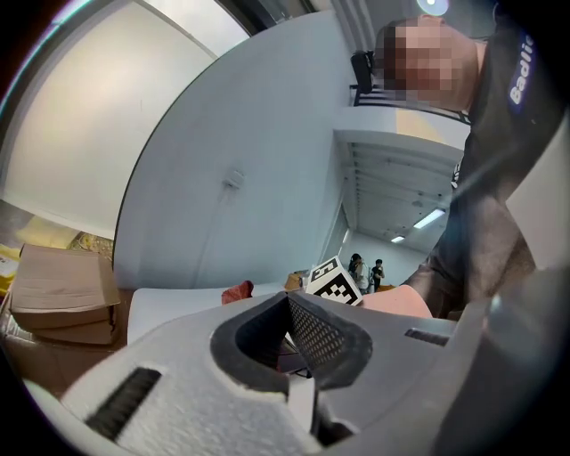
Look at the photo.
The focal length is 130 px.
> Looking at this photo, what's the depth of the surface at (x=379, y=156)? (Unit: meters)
1.552
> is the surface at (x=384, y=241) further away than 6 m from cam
No.
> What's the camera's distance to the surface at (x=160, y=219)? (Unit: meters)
0.351
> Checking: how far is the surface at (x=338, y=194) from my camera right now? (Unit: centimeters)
205.2
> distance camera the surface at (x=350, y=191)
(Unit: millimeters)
2667
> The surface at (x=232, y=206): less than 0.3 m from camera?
No.
